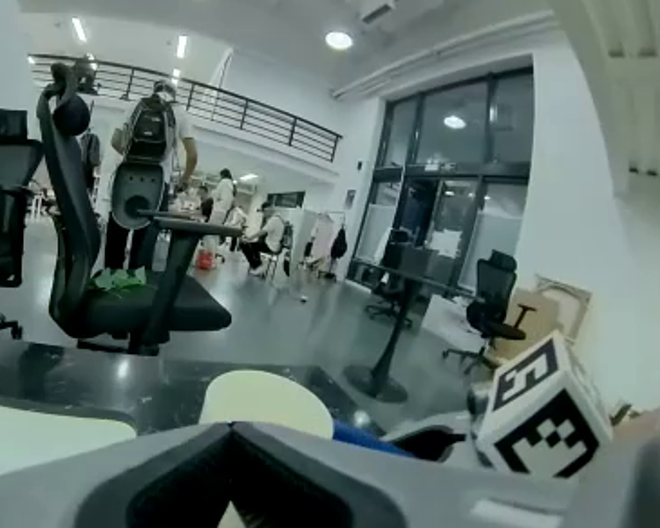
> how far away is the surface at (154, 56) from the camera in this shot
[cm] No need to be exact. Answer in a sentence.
Along the camera's viewing axis, the surface at (154, 56) is 442 cm out.
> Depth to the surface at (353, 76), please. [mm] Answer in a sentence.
The surface at (353, 76) appears at a camera distance of 6190 mm.
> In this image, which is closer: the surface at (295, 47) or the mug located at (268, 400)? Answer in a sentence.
Between the surface at (295, 47) and the mug located at (268, 400), the lens is nearest to the mug located at (268, 400).
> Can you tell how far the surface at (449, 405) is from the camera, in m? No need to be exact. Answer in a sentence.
The surface at (449, 405) appears at a camera distance of 1.81 m.
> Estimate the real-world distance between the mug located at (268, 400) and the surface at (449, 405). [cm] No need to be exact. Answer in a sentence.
The real-world distance between the mug located at (268, 400) and the surface at (449, 405) is approximately 207 cm.
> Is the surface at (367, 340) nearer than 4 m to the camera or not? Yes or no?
yes
